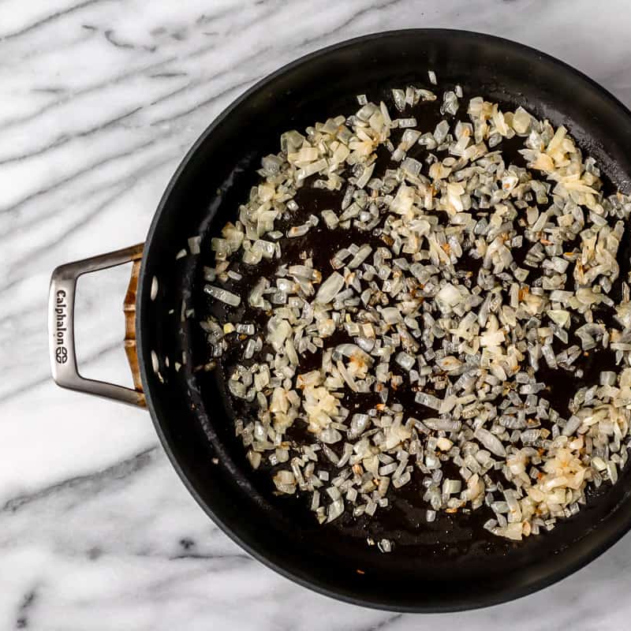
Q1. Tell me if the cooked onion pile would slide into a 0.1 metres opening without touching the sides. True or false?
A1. false

